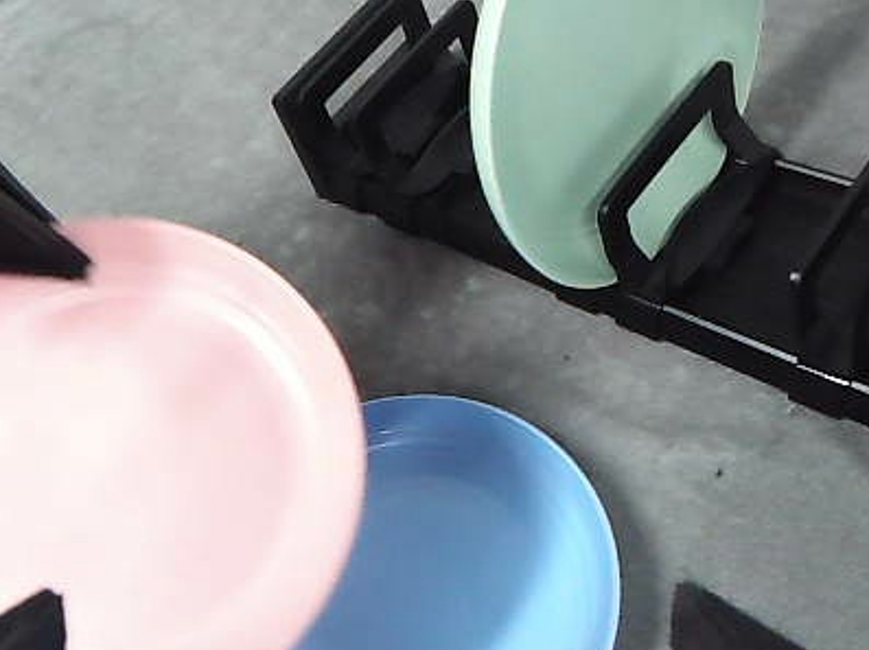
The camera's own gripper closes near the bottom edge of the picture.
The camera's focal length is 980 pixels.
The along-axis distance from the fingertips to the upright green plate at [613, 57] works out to 14.7 inches.
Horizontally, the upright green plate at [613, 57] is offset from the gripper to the right.
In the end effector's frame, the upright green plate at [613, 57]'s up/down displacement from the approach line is 1.8 inches up.
